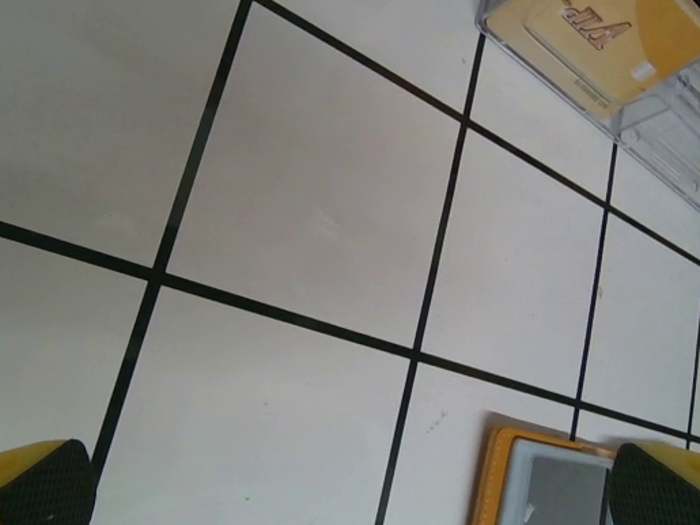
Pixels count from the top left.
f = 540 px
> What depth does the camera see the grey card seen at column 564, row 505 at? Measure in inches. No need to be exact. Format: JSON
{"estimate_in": 9}
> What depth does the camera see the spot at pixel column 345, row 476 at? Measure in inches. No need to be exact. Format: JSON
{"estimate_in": 7}
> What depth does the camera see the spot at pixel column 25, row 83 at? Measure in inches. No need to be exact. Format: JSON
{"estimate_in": 6}
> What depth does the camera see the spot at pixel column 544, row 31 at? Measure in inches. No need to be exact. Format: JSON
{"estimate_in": 9}
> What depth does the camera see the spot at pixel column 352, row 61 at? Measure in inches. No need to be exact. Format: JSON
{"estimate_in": 8}
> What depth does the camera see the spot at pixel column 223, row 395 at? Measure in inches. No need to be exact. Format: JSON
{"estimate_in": 7}
